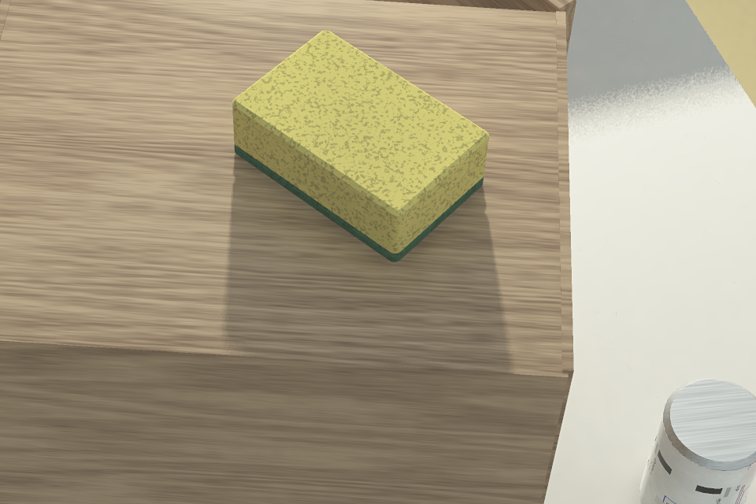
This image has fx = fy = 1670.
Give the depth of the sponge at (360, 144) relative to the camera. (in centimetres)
82.5 cm
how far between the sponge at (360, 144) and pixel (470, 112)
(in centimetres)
9.4 cm
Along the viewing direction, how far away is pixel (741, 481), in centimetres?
113.6 cm
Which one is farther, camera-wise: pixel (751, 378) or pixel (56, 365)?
pixel (751, 378)
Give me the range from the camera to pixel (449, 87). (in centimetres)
90.6 cm
